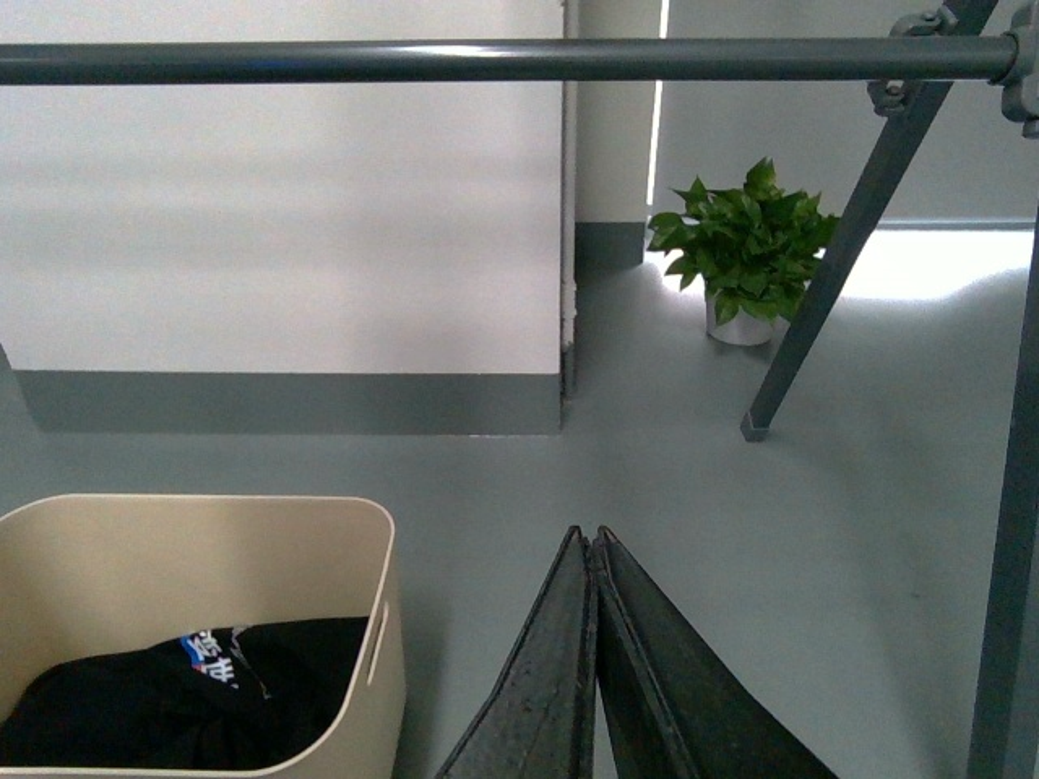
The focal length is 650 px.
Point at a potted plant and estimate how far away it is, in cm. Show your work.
Pixel: (752, 239)
Edges: (703, 277), (818, 196)
Apparent size = sqrt((818 - 703)**2 + (277 - 196)**2) = 141 px
Physical size ~ 28.0 cm
Depth = focal length * physical size / apparent size = 650 * 28.0 / 141 = 129.1 cm
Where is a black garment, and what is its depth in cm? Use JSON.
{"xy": [229, 698], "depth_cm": 60.6}
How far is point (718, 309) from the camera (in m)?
1.304
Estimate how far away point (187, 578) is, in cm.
63.1
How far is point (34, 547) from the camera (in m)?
0.587
